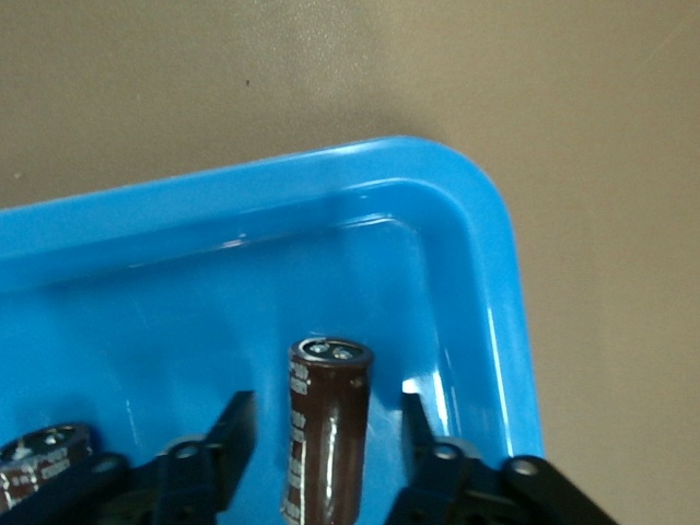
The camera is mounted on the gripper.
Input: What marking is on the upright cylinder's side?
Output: Pale printed lettering
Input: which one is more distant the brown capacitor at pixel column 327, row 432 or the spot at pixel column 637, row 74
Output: the spot at pixel column 637, row 74
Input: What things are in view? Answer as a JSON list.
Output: ["blue tray", "brown capacitor", "brown capacitor", "black gripper jaws", "tan surface"]
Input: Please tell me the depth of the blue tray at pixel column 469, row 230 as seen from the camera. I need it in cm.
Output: 13.1 centimeters
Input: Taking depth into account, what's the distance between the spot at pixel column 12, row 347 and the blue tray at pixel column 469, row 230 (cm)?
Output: 17.1 centimeters
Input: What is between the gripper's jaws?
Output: A brown cylindrical capacitor is between the gripper's jaws.
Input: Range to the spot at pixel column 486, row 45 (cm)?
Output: 15.6 centimeters
